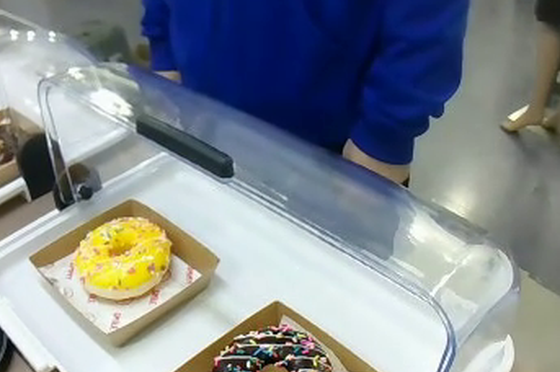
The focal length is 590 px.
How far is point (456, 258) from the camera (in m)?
0.319
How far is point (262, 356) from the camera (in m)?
0.442
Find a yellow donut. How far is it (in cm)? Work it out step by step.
Pixel: (123, 258)
Endpoints: (80, 278), (166, 239)
Size in the image = sqrt((166 - 80)^2 + (278 - 239)^2) = 94 px
True size ≈ 8.9 cm
Distance = focal length * true size / size in the image = 590 * 8.9 / 94 = 55.9 cm
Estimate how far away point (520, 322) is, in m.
1.455
